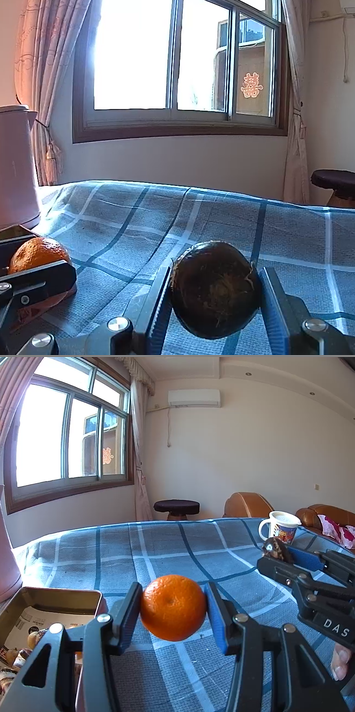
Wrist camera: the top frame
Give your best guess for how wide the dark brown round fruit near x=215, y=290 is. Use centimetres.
About 4.0 cm.

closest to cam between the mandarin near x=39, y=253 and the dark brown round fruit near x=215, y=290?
That's the dark brown round fruit.

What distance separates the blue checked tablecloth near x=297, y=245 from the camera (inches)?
That's 14.3 in.

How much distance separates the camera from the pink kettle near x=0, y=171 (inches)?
That's 13.8 in.

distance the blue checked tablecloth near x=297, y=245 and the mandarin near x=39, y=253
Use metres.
I get 0.323 m.

